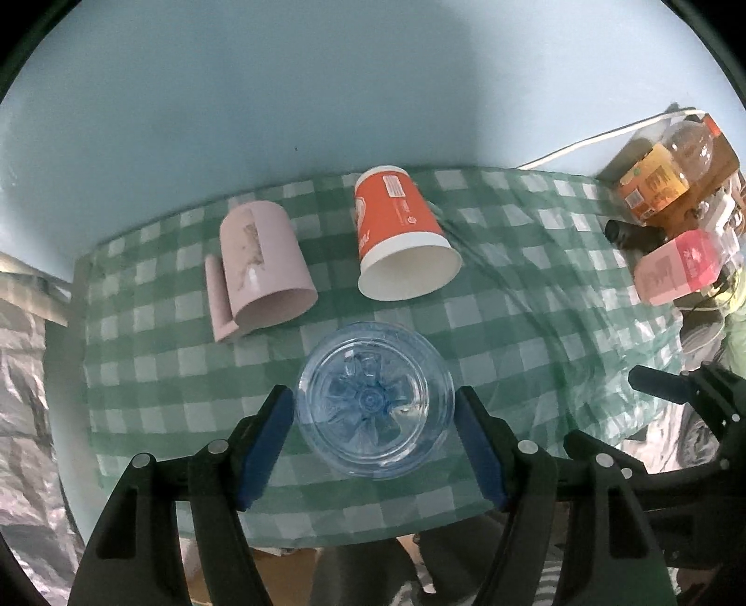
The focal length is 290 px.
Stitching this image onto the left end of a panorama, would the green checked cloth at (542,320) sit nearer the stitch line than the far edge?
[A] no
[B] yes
B
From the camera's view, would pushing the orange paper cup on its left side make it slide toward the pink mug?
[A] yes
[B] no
B
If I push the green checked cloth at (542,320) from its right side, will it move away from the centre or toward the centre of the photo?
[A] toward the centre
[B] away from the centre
A
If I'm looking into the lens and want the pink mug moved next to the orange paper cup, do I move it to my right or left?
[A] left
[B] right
A
